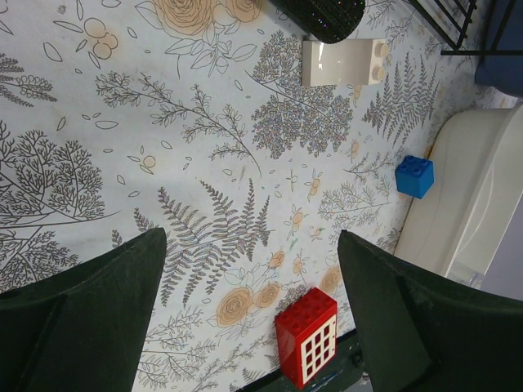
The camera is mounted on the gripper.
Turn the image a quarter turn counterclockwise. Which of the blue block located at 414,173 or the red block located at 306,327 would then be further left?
The blue block
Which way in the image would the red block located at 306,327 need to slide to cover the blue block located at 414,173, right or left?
Right
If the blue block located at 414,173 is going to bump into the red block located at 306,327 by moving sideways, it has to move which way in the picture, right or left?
Left
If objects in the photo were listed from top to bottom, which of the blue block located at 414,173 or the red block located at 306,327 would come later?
The red block
